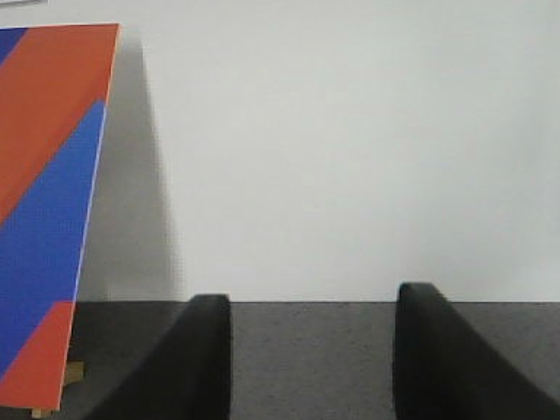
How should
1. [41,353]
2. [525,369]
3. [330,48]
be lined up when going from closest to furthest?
1. [41,353]
2. [330,48]
3. [525,369]

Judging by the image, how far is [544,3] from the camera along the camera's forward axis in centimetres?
54.3

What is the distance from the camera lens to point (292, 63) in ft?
2.04

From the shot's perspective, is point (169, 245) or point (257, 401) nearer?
point (257, 401)

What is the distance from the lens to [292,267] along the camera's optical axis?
0.75 metres

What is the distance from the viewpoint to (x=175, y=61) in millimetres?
644

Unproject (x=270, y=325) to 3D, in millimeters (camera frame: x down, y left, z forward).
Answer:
(122, 8, 777)

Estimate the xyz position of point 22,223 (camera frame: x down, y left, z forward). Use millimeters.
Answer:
(10, 197, 570)

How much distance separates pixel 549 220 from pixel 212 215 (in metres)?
0.32

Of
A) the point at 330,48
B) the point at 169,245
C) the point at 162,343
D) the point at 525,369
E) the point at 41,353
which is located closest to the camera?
the point at 162,343

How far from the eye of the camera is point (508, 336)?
0.70m

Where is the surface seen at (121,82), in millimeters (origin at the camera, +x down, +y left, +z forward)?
(-118, 145, 669)

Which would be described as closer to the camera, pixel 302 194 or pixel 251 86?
pixel 251 86

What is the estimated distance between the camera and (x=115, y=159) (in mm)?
720

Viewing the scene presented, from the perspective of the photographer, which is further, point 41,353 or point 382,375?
point 382,375

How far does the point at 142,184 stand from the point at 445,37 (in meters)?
0.33

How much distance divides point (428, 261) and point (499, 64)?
0.22 m

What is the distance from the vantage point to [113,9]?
627 mm

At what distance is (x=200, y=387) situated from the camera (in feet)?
0.32

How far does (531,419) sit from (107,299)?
79.0 cm

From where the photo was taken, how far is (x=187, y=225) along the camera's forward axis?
74.9cm

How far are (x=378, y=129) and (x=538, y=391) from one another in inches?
22.29

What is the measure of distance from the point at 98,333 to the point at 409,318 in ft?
2.46
